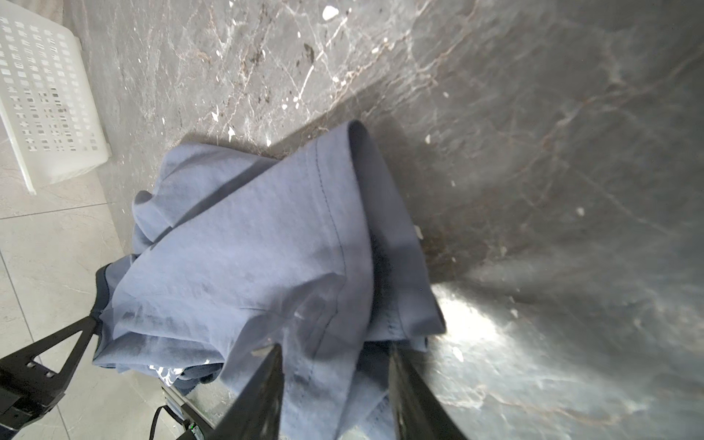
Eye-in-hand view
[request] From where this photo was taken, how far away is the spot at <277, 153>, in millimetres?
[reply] 162 millimetres
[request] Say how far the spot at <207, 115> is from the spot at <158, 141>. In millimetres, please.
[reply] 127 millimetres
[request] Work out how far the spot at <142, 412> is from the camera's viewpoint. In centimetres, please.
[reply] 62.8 centimetres
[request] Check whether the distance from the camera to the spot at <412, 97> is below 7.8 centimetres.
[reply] no
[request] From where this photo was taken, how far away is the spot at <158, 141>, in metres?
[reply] 0.284 metres
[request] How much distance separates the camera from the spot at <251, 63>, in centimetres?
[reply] 15.7 centimetres
